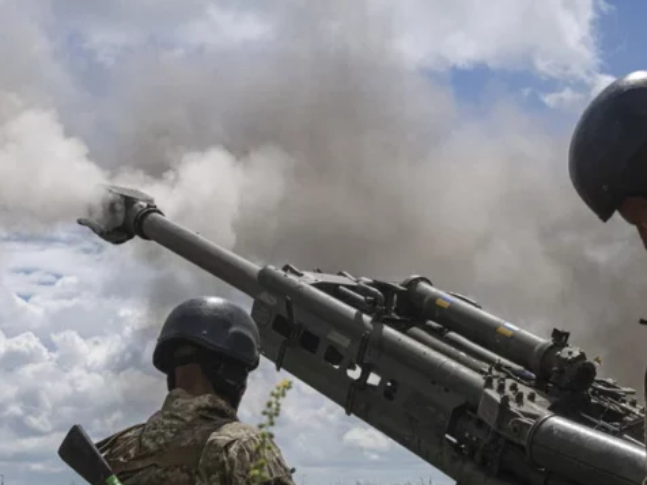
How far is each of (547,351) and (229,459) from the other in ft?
9.53

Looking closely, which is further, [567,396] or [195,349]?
[567,396]

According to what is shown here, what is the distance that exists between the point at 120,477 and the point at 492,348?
10.4 ft

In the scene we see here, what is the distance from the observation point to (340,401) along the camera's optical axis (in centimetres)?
720

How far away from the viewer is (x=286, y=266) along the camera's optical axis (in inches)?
303

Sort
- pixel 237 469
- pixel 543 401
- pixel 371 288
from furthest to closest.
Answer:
pixel 371 288 > pixel 543 401 > pixel 237 469

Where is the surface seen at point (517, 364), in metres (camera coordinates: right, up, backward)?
(1.17, -0.74, -6.58)

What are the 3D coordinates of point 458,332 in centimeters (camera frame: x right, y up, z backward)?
(87, -58, -702)

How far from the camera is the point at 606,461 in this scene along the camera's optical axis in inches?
208

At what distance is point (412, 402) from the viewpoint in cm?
662

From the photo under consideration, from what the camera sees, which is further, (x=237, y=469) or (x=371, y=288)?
(x=371, y=288)

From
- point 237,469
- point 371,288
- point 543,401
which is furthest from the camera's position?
point 371,288

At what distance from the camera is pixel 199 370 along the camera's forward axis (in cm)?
432

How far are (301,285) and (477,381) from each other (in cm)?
169

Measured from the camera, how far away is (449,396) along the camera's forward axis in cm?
636

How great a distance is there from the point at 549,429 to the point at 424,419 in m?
1.05

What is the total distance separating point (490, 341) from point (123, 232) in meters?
3.85

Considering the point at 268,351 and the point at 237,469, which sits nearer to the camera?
the point at 237,469

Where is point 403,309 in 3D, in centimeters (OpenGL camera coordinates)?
(53, -44, -726)

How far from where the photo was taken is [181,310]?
14.7ft

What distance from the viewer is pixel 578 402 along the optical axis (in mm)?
6060

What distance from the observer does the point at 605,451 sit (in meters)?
5.30

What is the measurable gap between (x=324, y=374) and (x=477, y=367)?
1.24 metres
